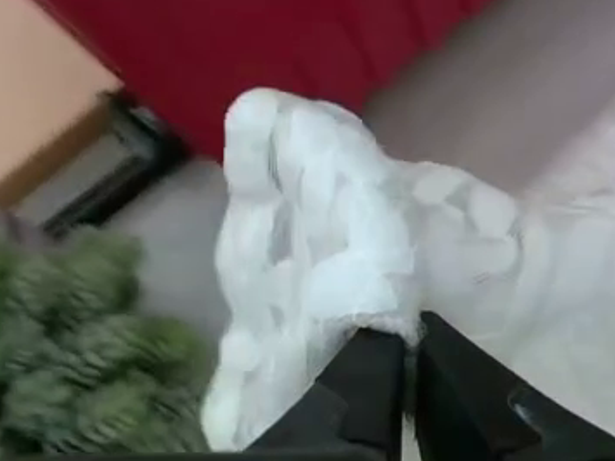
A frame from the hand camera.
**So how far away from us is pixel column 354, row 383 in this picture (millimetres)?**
74 millimetres.

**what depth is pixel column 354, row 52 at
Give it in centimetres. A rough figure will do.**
29 centimetres.

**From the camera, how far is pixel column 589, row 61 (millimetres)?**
291 millimetres.

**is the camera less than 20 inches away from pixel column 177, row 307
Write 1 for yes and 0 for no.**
1

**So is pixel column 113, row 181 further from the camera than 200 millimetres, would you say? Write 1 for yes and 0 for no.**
1

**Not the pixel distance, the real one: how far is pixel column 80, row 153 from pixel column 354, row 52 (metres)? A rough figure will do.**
0.23 metres.

